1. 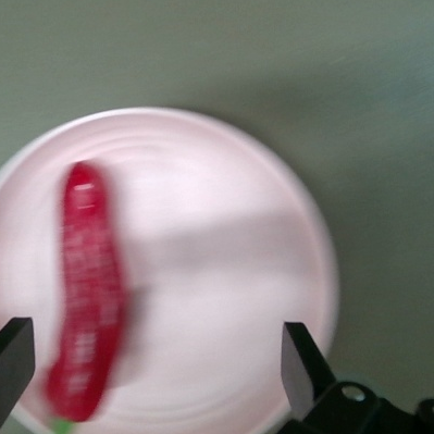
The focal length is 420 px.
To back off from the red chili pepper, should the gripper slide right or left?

right

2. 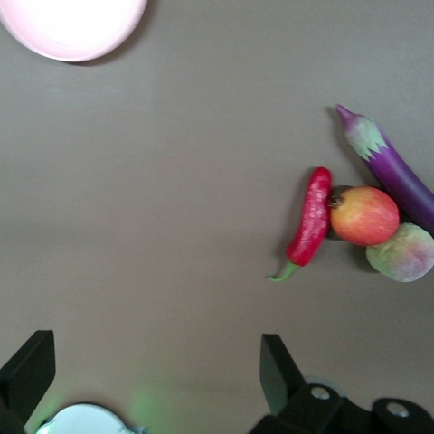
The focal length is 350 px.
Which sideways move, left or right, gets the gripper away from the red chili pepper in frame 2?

left

